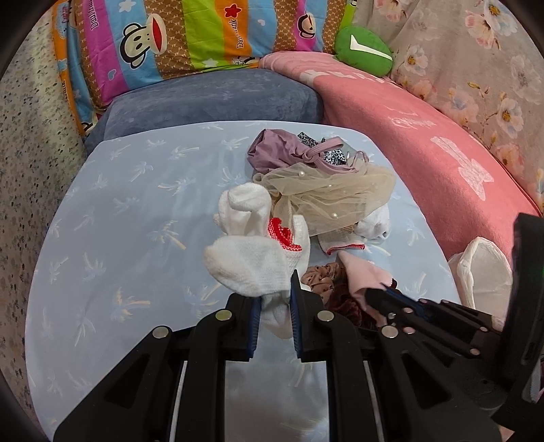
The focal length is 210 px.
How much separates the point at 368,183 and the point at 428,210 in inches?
13.51

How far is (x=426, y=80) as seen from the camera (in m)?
0.676

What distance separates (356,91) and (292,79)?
29.1 centimetres

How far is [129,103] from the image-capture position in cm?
46.1

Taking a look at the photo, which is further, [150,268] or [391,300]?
[150,268]

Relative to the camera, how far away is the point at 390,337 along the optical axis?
0.203 feet

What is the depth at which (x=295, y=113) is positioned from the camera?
24.68 inches

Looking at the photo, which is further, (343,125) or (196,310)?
(343,125)

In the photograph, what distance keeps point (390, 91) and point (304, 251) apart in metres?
0.873

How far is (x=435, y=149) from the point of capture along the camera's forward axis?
0.368 m

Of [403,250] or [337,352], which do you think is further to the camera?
[403,250]

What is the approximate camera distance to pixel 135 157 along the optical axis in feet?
1.016

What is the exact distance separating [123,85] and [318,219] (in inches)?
33.62

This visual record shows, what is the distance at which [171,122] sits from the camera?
1.411ft

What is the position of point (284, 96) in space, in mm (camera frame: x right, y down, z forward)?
(24, -397, 576)

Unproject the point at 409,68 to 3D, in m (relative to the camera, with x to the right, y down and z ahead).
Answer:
(0.703, -0.812, 0.705)

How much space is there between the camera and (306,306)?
0.086 meters

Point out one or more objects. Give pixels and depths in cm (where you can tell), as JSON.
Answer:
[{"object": "white plastic bag", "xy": [483, 272]}, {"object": "green plush", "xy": [363, 50]}, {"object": "pink blanket", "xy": [425, 146], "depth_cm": 37.5}, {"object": "light blue sheet", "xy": [118, 211], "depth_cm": 23.6}, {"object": "mauve garment", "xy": [275, 149], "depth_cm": 24.8}, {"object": "grey-blue cushion", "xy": [211, 99], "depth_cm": 49.3}]
